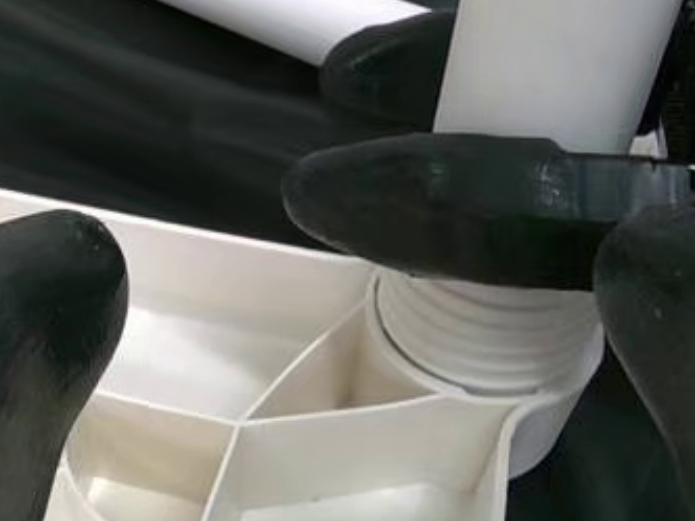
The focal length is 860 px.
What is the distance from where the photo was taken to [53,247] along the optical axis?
0.280ft

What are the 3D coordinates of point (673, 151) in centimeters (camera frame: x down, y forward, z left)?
(-1.8, 14.5, -5.4)

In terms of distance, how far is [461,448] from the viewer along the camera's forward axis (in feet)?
0.645

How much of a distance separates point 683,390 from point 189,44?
1.136 feet

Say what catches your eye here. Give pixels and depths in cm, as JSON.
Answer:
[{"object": "corner socket", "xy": [484, 325], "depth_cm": 17.9}]

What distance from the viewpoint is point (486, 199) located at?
0.134 m

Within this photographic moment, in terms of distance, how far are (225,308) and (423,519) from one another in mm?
75

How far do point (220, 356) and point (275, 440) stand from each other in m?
0.056

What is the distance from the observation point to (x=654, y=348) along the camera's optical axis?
0.093 meters

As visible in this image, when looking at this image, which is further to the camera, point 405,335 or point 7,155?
point 7,155

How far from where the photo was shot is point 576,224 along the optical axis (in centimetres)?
13.3

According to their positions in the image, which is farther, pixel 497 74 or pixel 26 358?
pixel 497 74

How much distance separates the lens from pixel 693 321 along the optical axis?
0.083m

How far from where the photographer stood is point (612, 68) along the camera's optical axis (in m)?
0.140

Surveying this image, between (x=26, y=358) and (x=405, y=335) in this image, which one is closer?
(x=26, y=358)

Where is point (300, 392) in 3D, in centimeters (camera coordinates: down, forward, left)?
(3.0, 19.9, 1.1)

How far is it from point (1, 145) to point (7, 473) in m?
0.295

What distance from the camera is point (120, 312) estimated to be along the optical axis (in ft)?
0.319
